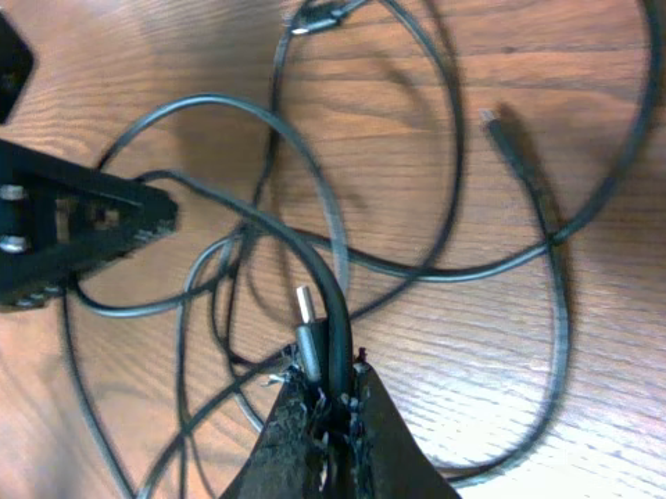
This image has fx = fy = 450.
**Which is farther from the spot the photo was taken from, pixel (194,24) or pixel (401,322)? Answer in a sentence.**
That's pixel (194,24).

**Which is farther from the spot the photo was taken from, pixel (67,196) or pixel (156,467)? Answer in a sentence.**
That's pixel (156,467).

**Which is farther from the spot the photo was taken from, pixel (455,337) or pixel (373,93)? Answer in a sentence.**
That's pixel (373,93).

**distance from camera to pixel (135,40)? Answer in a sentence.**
That's 384 millimeters.

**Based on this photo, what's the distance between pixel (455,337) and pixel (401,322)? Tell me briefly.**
Best guess: 25 millimeters.

